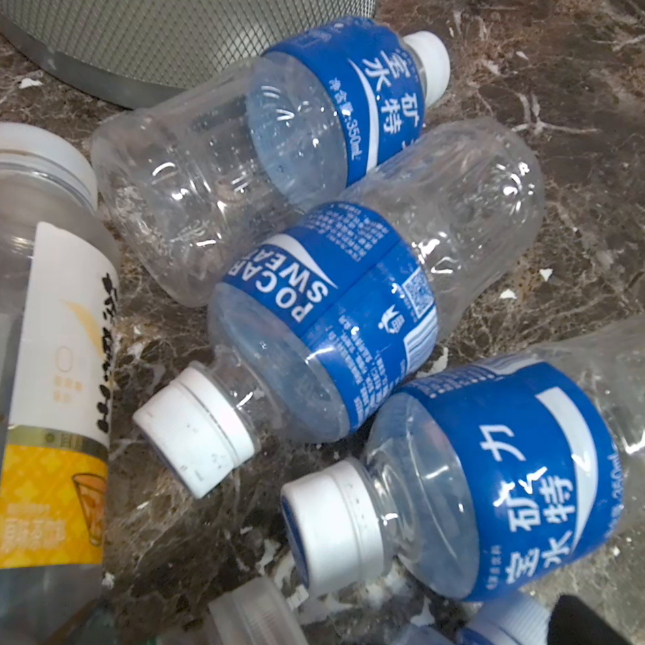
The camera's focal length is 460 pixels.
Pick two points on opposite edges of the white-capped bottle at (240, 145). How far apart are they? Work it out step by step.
Actual size ≈ 12.4 cm
Edges: (124, 237), (389, 29)
Size in pixels = √((389 − 124)² + (237 − 29)²) = 337 px
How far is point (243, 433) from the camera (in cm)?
12.8
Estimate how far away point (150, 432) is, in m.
0.121
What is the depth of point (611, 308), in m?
0.234
